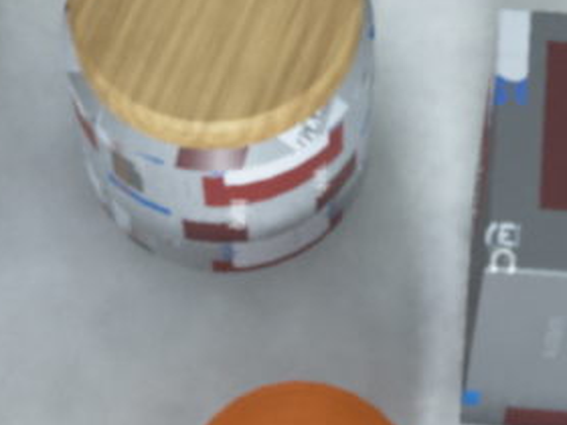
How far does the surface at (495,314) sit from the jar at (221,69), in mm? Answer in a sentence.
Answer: Measured in 3D, the distance from the jar at (221,69) to the surface at (495,314) is 100 mm.
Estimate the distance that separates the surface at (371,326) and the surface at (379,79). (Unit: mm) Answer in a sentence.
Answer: The distance separating the surface at (371,326) and the surface at (379,79) is roughly 84 mm.
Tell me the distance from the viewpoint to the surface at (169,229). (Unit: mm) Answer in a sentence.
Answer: Relative to the camera, the surface at (169,229) sits at a depth of 683 mm.
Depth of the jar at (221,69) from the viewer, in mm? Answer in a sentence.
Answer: The image puts the jar at (221,69) at a depth of 629 mm.
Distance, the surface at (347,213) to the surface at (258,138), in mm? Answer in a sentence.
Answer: Taking depth into account, the surface at (347,213) and the surface at (258,138) are 95 mm apart.
